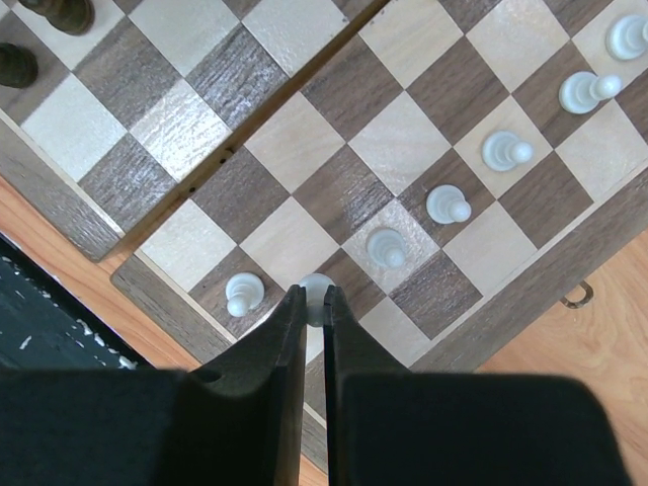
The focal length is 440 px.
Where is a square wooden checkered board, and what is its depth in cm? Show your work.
Position in the image: (448, 73)
Opposite edges: (350, 43), (541, 256)
Apparent size = √((541 - 350)² + (256 - 43)²) = 286 px
True size ≈ 11.9 cm
Distance = focal length × true size / apparent size = 440 × 11.9 / 286 = 18.3 cm
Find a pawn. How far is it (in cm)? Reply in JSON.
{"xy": [3, 61], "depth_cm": 15.1}
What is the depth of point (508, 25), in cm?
16.6
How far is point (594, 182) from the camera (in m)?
0.181
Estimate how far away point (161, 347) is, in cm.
21.8
